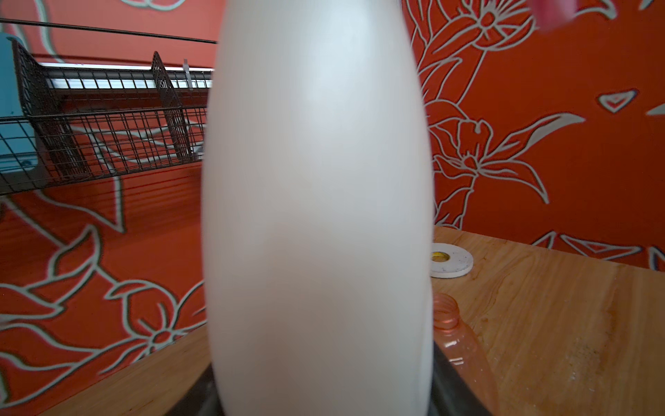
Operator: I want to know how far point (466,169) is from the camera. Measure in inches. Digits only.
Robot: 24.7
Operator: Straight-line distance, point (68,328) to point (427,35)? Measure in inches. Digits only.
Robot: 35.6
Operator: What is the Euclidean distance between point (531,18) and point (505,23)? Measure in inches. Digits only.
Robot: 1.8
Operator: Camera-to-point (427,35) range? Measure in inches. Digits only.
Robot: 24.4
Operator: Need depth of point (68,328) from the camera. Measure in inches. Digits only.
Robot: 13.1
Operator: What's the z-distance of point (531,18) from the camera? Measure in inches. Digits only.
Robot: 18.1
